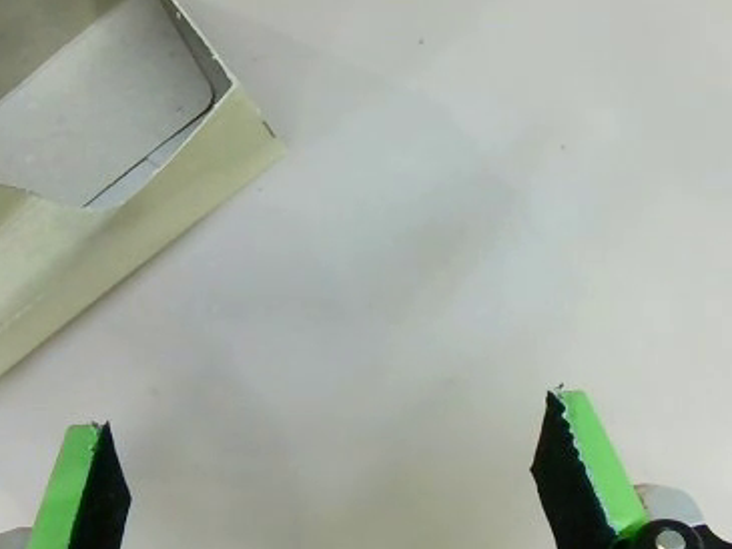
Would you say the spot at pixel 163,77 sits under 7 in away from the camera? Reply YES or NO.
NO.
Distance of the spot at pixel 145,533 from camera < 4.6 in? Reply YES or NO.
NO.
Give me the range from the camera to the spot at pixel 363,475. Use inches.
9.3 in.
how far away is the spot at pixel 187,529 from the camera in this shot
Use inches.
9.3 in.
